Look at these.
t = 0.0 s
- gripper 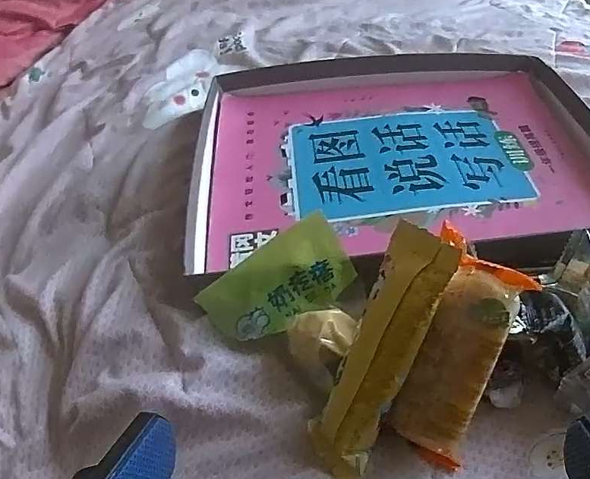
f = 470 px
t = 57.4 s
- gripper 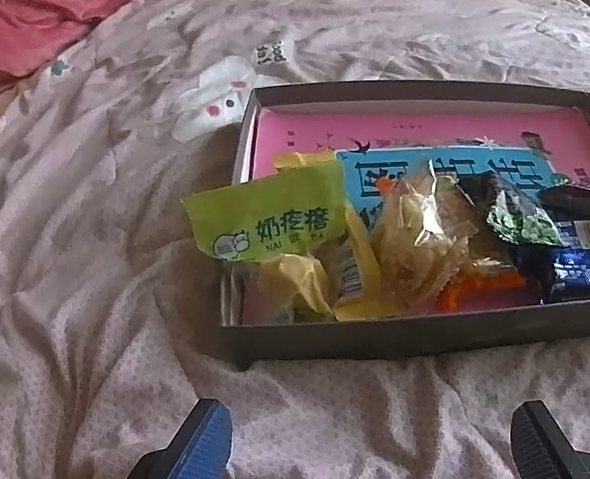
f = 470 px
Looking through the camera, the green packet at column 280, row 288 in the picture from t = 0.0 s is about 24 centimeters away.
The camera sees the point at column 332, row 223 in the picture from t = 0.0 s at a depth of 30 centimeters.
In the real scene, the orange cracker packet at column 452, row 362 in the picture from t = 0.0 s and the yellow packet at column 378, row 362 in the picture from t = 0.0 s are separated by 3 centimeters, point to point.
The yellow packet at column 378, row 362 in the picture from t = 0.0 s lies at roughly 19 centimeters from the camera.
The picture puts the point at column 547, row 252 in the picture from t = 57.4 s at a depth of 23 centimeters.
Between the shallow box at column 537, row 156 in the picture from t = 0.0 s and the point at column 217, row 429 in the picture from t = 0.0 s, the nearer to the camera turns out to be the point at column 217, row 429 in the picture from t = 0.0 s.
